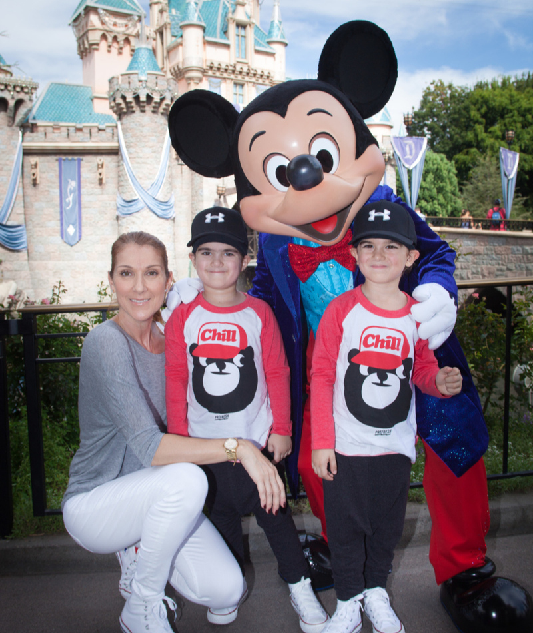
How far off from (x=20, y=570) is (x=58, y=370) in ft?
4.92

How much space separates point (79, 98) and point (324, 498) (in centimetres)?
2393

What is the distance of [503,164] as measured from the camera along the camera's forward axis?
60.6 feet

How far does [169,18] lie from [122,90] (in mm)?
10615

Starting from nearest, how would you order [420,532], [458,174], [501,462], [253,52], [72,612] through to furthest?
[72,612]
[420,532]
[501,462]
[253,52]
[458,174]

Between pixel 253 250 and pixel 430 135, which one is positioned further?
pixel 430 135

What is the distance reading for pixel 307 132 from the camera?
163 centimetres

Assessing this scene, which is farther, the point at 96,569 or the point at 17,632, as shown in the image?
the point at 96,569

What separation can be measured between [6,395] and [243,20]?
26.2 meters

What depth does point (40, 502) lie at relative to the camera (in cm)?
224

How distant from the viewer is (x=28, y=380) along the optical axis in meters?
2.21

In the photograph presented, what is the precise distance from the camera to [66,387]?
335 centimetres

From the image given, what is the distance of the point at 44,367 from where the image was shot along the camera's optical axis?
3.42 m

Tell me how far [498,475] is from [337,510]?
46.9 inches

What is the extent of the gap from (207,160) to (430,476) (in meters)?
1.41

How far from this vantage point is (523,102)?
27391 mm

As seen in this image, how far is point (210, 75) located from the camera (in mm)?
23719

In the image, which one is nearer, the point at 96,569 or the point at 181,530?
the point at 181,530

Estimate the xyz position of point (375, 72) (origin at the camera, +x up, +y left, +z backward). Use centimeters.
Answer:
(85, -38, -177)

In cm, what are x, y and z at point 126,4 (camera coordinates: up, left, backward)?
(1502, 675, -2444)

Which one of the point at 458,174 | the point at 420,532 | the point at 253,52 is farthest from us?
the point at 458,174

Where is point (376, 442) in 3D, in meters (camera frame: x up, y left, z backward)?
(-0.39, -0.34, -1.57)

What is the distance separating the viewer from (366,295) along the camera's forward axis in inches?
63.9
